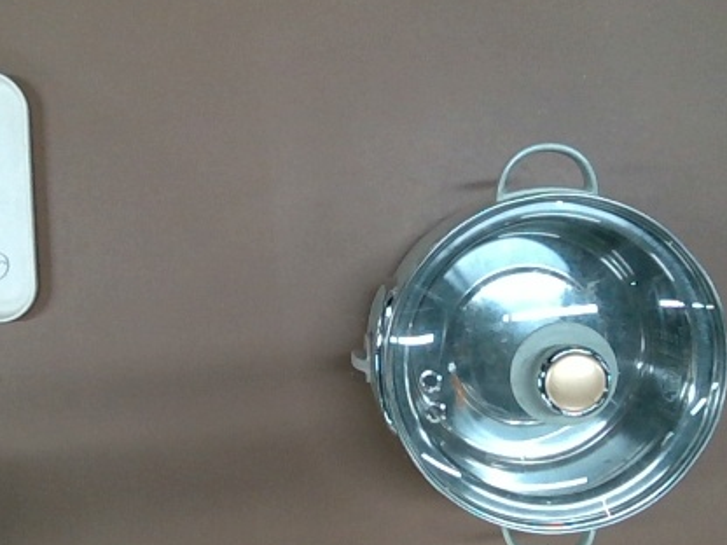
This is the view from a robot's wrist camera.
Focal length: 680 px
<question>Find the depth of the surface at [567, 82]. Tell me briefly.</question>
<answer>23.3 inches or so.</answer>
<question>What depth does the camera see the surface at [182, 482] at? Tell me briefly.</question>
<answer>24.1 inches.</answer>
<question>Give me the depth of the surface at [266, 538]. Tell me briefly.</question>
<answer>Close to 24.1 inches.</answer>
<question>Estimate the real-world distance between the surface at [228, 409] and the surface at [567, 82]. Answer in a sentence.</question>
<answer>That's roughly 16.3 inches.</answer>
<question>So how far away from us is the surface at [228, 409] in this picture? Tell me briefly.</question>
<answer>Maybe 24.0 inches.</answer>
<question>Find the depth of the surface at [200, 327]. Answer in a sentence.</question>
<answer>The camera is 23.9 inches from the surface at [200, 327].</answer>
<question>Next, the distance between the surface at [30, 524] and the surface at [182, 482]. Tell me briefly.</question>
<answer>About 6.0 inches.</answer>
